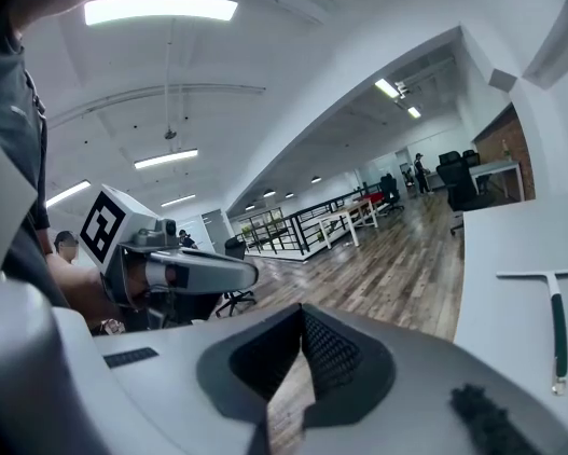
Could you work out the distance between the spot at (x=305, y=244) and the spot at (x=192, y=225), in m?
3.98 m.

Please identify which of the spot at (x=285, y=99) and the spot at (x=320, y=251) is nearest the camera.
The spot at (x=285, y=99).

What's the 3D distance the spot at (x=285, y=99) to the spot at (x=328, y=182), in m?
3.80 m.

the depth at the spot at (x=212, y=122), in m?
3.16 m.

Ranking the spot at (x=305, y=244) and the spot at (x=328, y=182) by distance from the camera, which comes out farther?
The spot at (x=328, y=182).

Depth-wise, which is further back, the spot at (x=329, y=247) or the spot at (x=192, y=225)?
The spot at (x=192, y=225).

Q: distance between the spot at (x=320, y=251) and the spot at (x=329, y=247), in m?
0.21 m.

